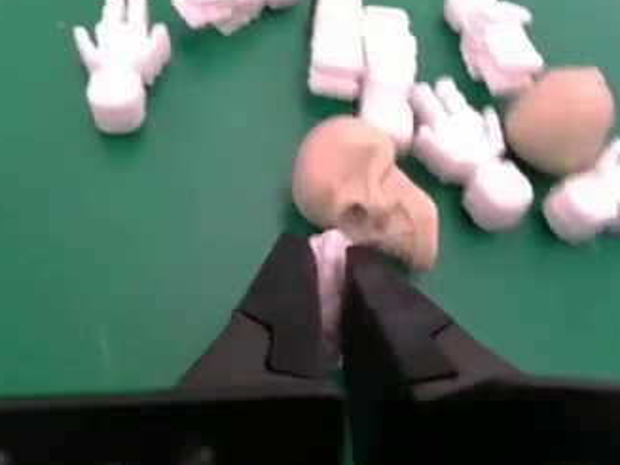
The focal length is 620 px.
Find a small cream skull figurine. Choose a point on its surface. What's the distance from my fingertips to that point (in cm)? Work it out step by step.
Where the fingertips would meet: pixel (324, 272), depth ≈ 10.9 cm
Small cream skull figurine: pixel (357, 194), depth ≈ 11.1 cm
Forward = object depth − fingertip depth = 11.1 − 10.9 = 0.2 cm
Right of the fingertips ≈ 0.6 cm
Down from the fingertips ≈ -1.4 cm
Distance = √(forward² + right² + down²) = √(0.2² + 0.6² + (-1.4)²) = 1.5 cm
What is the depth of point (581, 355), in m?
0.11
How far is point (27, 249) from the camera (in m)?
0.12
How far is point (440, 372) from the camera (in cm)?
6.2
